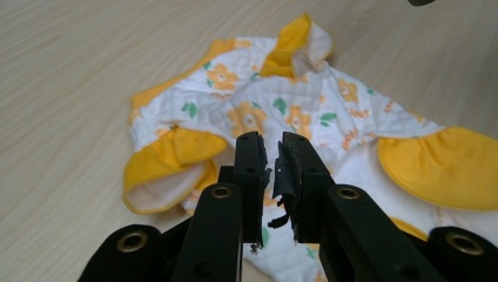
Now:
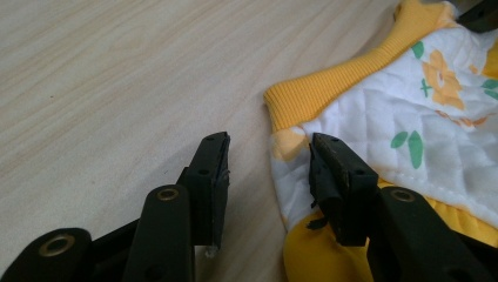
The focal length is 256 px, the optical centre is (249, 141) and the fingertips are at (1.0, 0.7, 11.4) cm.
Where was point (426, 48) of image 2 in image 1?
[213, 64]
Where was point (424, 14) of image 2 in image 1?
[221, 46]
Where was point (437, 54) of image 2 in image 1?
[220, 65]
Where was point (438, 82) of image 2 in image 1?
[219, 79]
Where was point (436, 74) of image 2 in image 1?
[217, 75]
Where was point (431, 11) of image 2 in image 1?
[225, 44]
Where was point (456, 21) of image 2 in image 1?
[249, 45]
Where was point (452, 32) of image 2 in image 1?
[233, 52]
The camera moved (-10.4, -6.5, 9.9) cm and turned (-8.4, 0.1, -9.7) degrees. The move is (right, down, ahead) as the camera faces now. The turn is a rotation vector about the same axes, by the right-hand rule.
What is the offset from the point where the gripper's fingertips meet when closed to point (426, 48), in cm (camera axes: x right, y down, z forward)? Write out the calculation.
Same point in image 1: (213, 64)
Lens distortion: small
Corrected for the turn = (213, 64) rotated by (8.4, -0.1, 9.7) degrees = (228, 16)
Parallax in x = 228 − 426 = -198 px
Pixels from centre = 228 − 249 = -21 px
Depth = (focal length × move right − pixels from centre × move ahead) / parallax = (256 × (-10.4) − (-21) × 9.9) / (-198) = (-2662.4 − (-207.9)) / (-198) = -2454.5 / (-198) = 12.4 cm
Right of the camera = (x − centre x) × depth / focal length = (426 − 249) × 12.4 / 256 = 8.6 cm
Down from the camera = (y − centre y) × depth / focal length = (48 − 141) × 12.4 / 256 = -4.5 cm
From the fingertips = (right, down, depth) − fingertips = (8.6, -4.5, 12.4) − (1.0, 0.7, 11.4) = (7.6, -5.2, 1.0) cm
Would closing now pinch that exact spot? no
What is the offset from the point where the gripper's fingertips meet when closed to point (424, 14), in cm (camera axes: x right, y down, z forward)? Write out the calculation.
Same point in image 1: (221, 46)
Lens distortion: small
Corrected for the turn = (221, 46) rotated by (8.4, -0.1, 9.7) degrees = (239, -3)
Parallax in x = 239 − 424 = -185 px
Pixels from centre = 239 − 249 = -10 px
Depth = (focal length × move right − pixels from centre × move ahead) / parallax = (256 × (-10.4) − (-10) × 9.9) / (-185) = (-2662.4 − (-99)) / (-185) = -2563.4 / (-185) = 13.9 cm
Right of the camera ≈ 9.7 cm
Down from the camera ≈ -7.0 cm
From the fingertips = (right, down, depth) − fingertips = (9.7, -7.0, 13.9) − (1.0, 0.7, 11.4) = (8.7, -7.7, 2.5) cm
Would closing now pinch that exact spot? no
